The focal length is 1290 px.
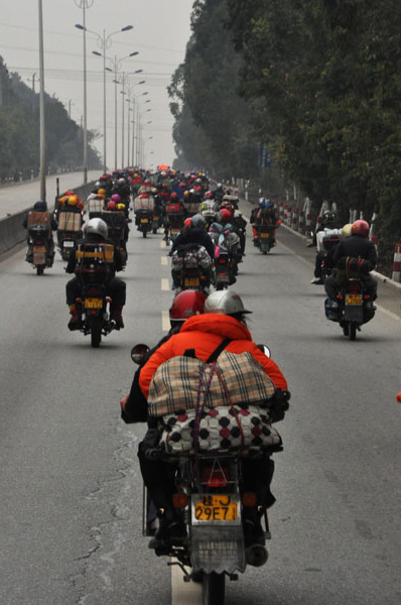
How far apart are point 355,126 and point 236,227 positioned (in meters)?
5.26

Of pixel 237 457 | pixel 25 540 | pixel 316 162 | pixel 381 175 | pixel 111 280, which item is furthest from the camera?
pixel 316 162

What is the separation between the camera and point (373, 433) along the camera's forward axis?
10389 mm

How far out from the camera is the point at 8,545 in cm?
691

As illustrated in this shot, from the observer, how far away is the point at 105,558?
22.0 ft

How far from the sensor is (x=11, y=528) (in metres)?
7.26

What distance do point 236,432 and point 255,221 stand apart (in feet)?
94.6

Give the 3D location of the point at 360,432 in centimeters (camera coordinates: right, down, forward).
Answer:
(129, 105, 1042)

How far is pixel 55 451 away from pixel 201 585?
3.39 metres

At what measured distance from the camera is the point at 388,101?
3082 centimetres

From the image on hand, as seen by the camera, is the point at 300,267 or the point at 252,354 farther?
the point at 300,267

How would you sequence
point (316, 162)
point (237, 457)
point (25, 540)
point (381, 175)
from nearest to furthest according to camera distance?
1. point (237, 457)
2. point (25, 540)
3. point (381, 175)
4. point (316, 162)

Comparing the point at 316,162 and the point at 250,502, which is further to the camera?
the point at 316,162

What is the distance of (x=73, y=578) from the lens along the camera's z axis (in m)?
6.32

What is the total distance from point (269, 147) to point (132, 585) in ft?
149

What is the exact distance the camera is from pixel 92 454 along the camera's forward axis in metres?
9.38

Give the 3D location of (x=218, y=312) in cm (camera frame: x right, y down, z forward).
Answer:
(8, 5, 609)

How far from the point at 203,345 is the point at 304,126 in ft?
109

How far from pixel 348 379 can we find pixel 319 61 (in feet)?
93.5

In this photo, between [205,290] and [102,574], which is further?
[205,290]

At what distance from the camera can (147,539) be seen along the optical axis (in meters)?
7.05

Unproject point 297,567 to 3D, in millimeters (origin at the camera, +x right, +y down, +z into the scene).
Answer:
(497, 1352, 6593)

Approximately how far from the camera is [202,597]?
6072mm
